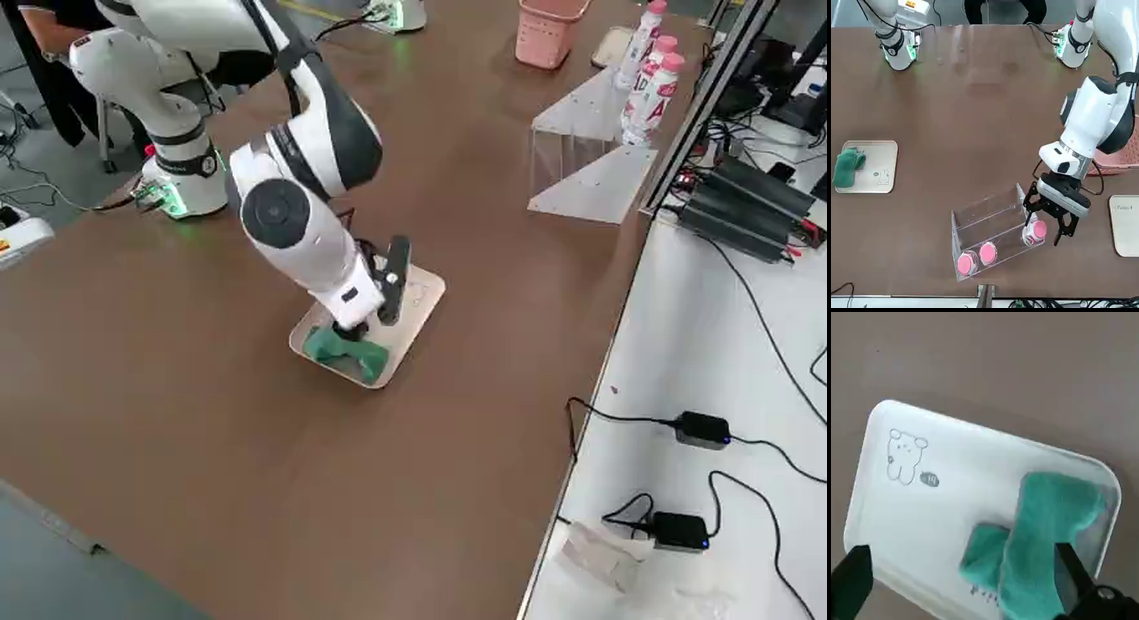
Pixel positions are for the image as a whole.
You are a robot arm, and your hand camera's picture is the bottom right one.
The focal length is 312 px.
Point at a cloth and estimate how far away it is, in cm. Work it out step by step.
Location: (1039, 540)
Opposite edges: (1002, 612), (1056, 473)
Apparent size = √((1056 − 1002)² + (612 − 473)²) = 149 px
Physical size ≈ 14.8 cm
Depth = focal length × physical size ÷ apparent size = 312 × 14.8 ÷ 149 = 31.0 cm
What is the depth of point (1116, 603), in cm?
9.0
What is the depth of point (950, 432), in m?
0.359
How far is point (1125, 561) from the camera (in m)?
0.279
